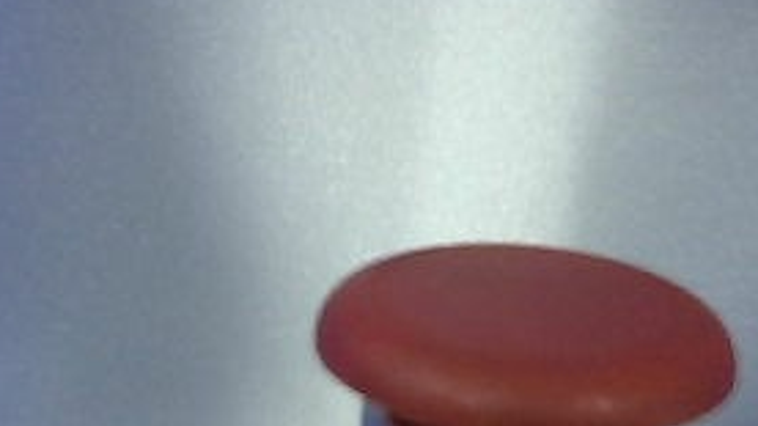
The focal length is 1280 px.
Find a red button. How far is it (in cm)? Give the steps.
Position in the image: (509, 355)
Endpoints: (322, 355), (731, 355)
Span in the image = 731 − 322 = 409 px
True span ≈ 4.5 cm
Depth = focal length × true span / span in the image = 1280 × 4.5 / 409 = 14.1 cm
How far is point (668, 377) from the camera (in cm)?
13.3
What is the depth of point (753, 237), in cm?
20.4
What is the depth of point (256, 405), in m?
0.211
